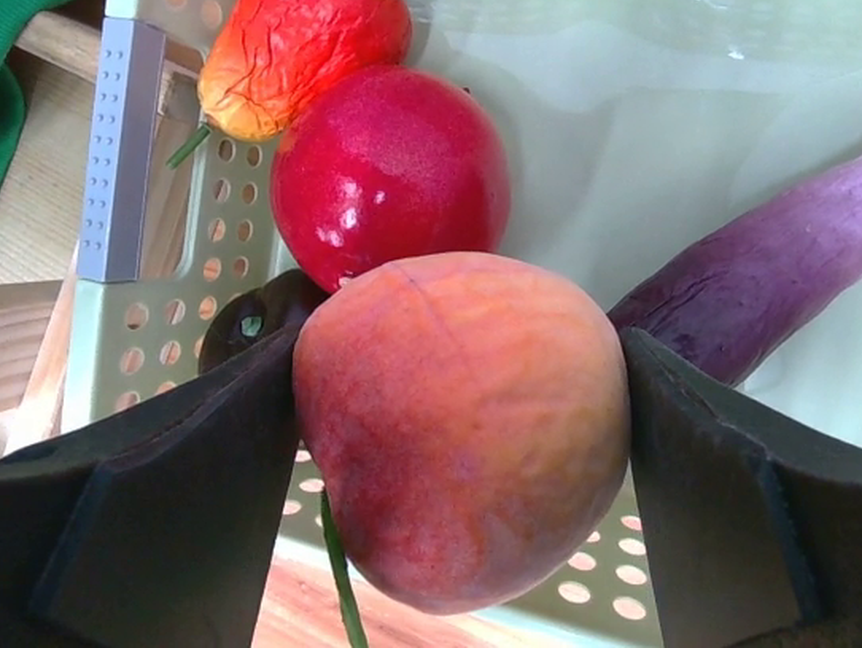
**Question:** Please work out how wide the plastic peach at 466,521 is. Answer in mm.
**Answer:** My estimate is 62 mm.

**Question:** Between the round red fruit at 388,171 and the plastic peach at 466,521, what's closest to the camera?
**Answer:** Should be the plastic peach.

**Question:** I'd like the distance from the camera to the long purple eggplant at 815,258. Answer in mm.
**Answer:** I'd estimate 179 mm.

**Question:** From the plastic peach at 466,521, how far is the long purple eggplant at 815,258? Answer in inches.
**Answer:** Somewhere around 5.2 in.

